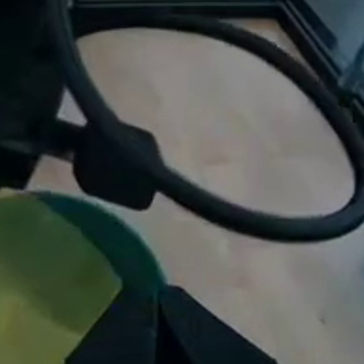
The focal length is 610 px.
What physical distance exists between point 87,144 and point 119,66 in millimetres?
460

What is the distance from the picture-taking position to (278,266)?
1.844 feet

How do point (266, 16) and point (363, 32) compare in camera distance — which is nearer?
point (266, 16)

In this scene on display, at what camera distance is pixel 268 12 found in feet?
2.822

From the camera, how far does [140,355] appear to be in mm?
76

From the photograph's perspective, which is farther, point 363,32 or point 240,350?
point 363,32

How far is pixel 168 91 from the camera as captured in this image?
27.74 inches

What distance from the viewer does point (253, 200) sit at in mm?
615

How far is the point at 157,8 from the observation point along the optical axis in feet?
2.616

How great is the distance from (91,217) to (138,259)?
0.120 feet

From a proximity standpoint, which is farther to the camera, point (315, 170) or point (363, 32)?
point (363, 32)

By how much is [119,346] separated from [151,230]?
0.478 metres

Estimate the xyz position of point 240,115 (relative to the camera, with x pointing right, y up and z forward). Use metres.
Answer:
(0.061, 0.072, 0.702)

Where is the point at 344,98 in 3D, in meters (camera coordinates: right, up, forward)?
(0.183, 0.095, 0.753)

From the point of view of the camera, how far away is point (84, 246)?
350 millimetres

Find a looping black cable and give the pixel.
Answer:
(293, 225)

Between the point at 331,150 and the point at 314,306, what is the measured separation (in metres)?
0.215

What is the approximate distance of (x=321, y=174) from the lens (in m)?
0.666
